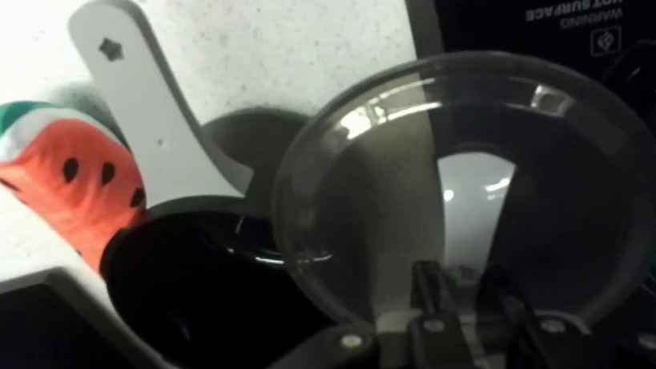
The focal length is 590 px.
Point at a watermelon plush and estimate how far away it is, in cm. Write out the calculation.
Pixel: (55, 157)
Endpoints: (27, 204), (100, 124)
Apparent span = sqrt((100 - 27)**2 + (204 - 124)**2) = 108 px
Physical span ~ 4.6 cm
Depth = focal length * physical span / apparent span = 590 * 4.6 / 108 = 25.1 cm
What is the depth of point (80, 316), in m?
0.372
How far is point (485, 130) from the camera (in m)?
0.161
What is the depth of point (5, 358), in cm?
41.5
